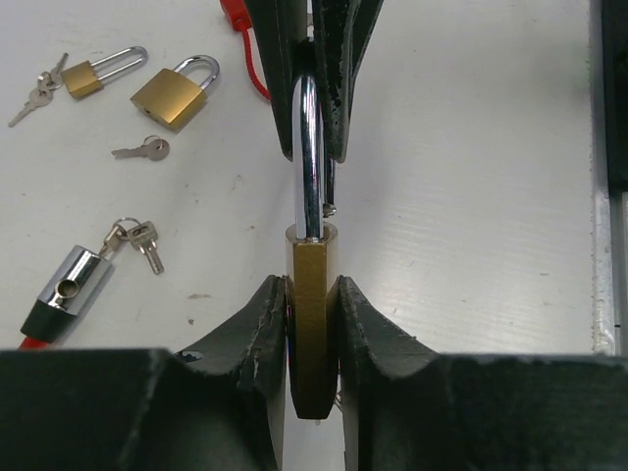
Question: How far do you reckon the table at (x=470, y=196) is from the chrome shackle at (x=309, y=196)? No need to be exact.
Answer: 18 centimeters

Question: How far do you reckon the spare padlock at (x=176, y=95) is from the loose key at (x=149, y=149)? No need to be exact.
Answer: 5 centimeters

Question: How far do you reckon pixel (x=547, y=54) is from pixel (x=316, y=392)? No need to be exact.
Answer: 32 centimeters

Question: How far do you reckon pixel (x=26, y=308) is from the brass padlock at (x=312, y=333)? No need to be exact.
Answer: 25 centimeters

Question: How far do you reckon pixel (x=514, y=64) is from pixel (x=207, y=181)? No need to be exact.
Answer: 25 centimeters

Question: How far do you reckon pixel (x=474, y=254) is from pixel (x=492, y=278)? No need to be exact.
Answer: 2 centimeters

